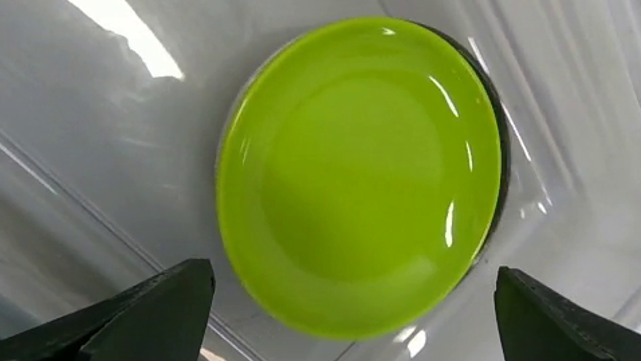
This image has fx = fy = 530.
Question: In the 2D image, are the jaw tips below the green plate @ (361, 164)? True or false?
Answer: True.

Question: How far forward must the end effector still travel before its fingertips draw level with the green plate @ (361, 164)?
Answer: Moving straight along its axis, the tool tip reaches the level of the green plate @ (361, 164) after 9.8 cm.

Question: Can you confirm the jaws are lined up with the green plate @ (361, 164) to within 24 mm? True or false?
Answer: false

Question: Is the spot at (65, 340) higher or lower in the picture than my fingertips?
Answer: The spot at (65, 340) is lower in the picture.

